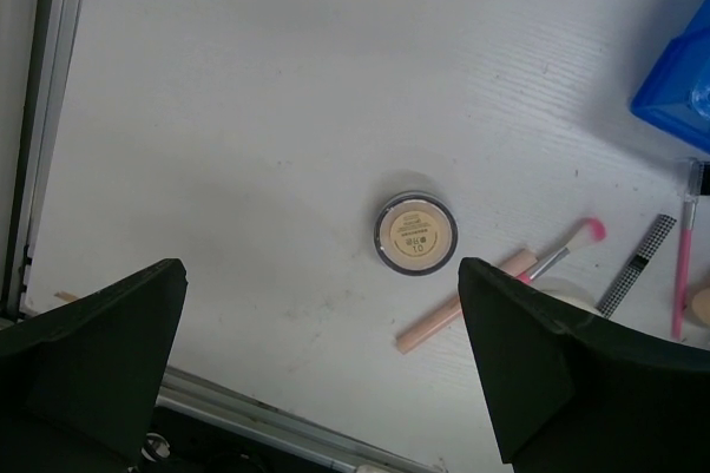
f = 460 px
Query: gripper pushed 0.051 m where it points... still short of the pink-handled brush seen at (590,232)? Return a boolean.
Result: True
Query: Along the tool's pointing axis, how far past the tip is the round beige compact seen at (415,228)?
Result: 0.126 m.
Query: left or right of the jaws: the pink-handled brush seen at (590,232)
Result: Right.
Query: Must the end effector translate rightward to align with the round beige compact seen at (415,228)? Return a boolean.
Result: True
